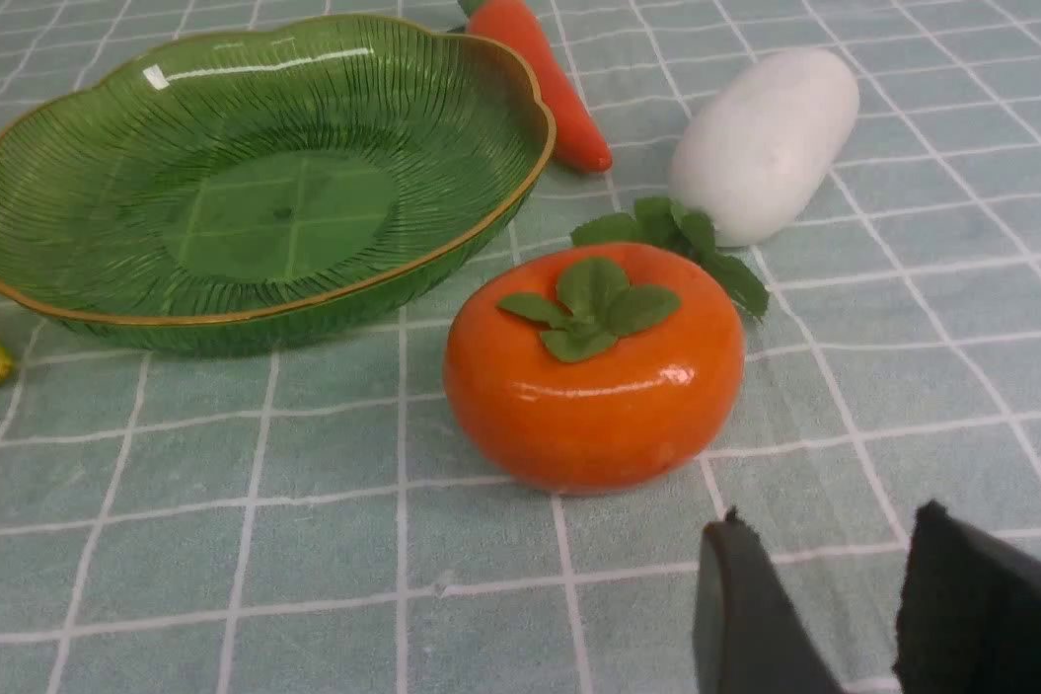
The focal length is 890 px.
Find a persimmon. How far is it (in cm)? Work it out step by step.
Pixel: (595, 370)
Edges: (445, 356), (742, 376)
Size in pixels = sqrt((742 - 445)^2 + (376 - 356)^2) = 298 px
Real size ≈ 8.5 cm
Distance from the camera = focal length * real size / size in pixels = 890 * 8.5 / 298 = 25.4 cm
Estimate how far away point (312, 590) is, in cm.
26.1
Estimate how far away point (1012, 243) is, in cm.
35.0
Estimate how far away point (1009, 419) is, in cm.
28.5
